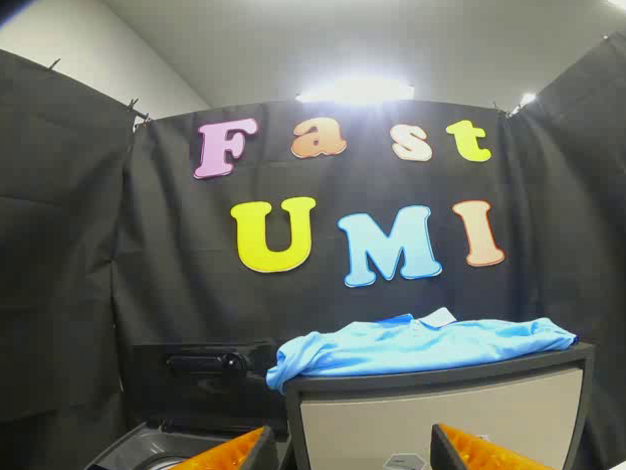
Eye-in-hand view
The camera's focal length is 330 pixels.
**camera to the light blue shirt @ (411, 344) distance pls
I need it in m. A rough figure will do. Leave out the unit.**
0.39

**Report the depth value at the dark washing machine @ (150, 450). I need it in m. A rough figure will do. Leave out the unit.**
0.51

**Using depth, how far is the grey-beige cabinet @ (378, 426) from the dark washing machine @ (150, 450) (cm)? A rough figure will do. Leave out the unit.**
56

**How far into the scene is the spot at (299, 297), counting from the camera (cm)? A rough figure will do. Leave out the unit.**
116

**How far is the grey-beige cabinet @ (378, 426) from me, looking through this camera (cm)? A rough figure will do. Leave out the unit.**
31

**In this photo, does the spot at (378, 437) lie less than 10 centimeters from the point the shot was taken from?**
nope

